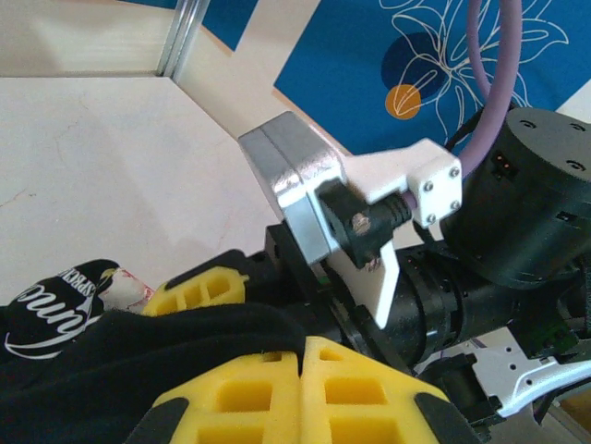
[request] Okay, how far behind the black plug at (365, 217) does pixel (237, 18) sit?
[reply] 0.614 m
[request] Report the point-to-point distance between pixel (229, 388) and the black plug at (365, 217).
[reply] 0.059 m
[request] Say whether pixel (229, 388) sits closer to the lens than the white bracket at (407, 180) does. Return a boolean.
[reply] true
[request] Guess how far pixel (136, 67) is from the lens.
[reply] 0.754 m
